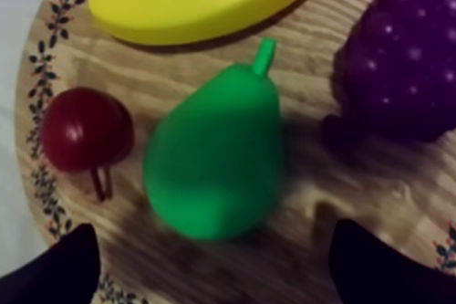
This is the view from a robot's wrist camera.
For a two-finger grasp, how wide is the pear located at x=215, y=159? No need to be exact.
~6 cm.
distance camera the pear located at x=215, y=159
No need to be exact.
~14 cm.
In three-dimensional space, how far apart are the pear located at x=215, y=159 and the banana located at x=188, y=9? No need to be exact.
~8 cm.
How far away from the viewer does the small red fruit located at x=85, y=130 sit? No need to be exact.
~18 cm.
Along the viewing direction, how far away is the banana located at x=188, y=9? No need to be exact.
~16 cm.
